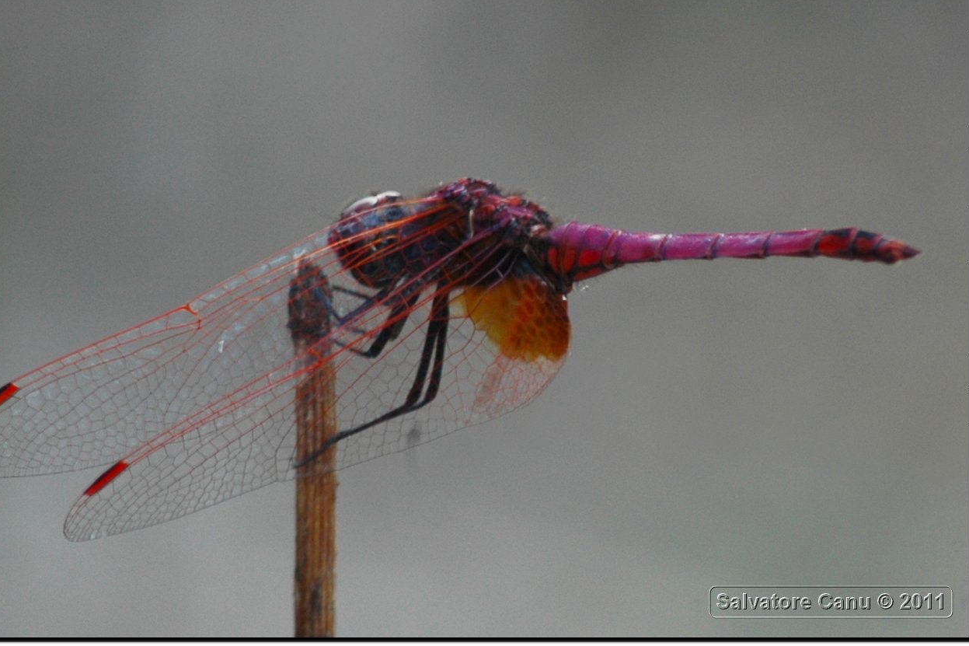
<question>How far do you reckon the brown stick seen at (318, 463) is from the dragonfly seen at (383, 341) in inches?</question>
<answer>0.4</answer>
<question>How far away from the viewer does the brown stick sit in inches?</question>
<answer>2.4</answer>
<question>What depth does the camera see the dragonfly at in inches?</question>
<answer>2.6</answer>
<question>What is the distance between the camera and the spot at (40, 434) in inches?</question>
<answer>2.6</answer>
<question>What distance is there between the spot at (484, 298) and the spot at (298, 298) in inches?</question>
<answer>0.5</answer>
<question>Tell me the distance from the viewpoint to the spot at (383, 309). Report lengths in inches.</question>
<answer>2.6</answer>
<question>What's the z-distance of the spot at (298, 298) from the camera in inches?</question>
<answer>2.5</answer>
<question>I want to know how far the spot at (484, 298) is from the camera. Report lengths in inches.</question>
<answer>2.7</answer>
